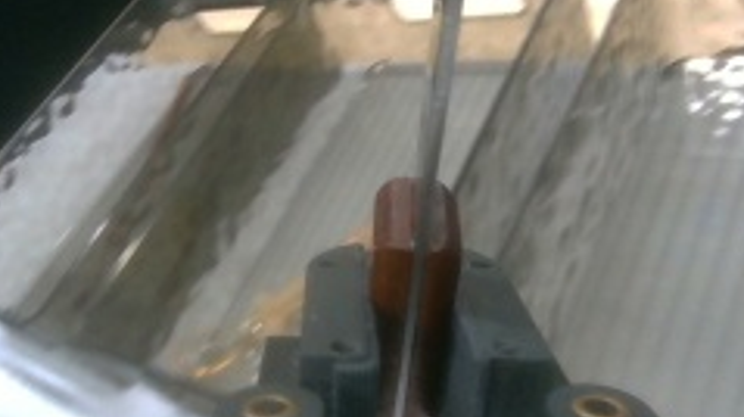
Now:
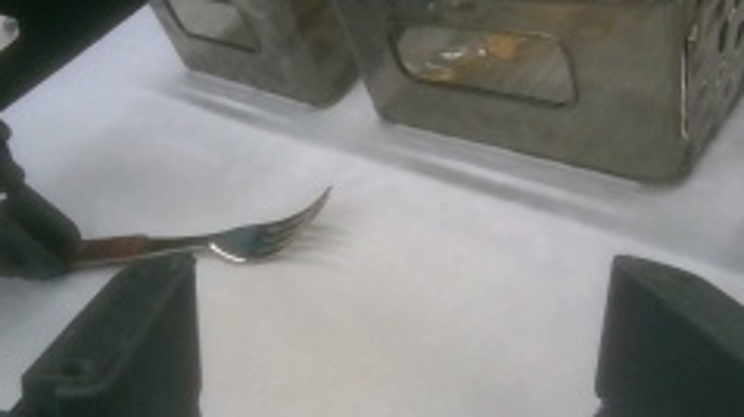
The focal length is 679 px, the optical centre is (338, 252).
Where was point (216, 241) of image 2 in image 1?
out of view
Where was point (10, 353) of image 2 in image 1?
out of view
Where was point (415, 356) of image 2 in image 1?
out of view
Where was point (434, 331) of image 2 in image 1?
out of view
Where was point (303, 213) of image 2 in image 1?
out of view
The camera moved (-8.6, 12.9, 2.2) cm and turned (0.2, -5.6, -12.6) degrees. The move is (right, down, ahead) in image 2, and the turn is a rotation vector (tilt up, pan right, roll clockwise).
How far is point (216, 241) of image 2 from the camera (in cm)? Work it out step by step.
In image 1: out of view, so can't triangulate
Estimated depth ≈ 31.7 cm
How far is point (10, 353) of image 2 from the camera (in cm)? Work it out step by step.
In image 1: out of view, so can't triangulate
Estimated depth ≈ 31.8 cm
